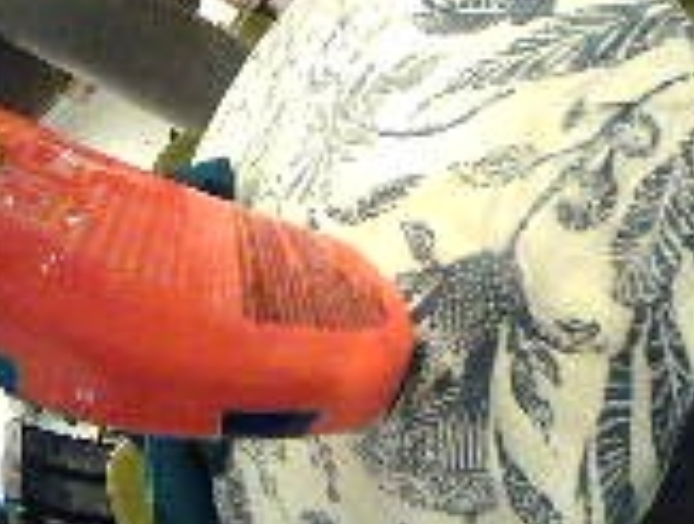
Which is closer to where the photo was taken from, the spot at [483, 377] or the spot at [155, 257]? Answer: the spot at [155, 257]
Which is closer to where the photo was taken from, the spot at [640, 91] or the spot at [312, 159]? Answer: the spot at [640, 91]
Which is closer to where the photo was taken from, the spot at [338, 385] or the spot at [423, 146]? Answer: the spot at [338, 385]
Give the depth of the spot at [602, 253] relative to the camera. Answer: 6.4 cm
What's the straight distance from the spot at [312, 159] over to the spot at [155, 257]? Answer: 15.9 cm
Please estimate how far the spot at [423, 146] lies from the spot at [483, 377]. Answer: 9.3 cm
What's the straight distance from the spot at [602, 253] over to the spot at [640, 91]? Answer: 5.2 cm
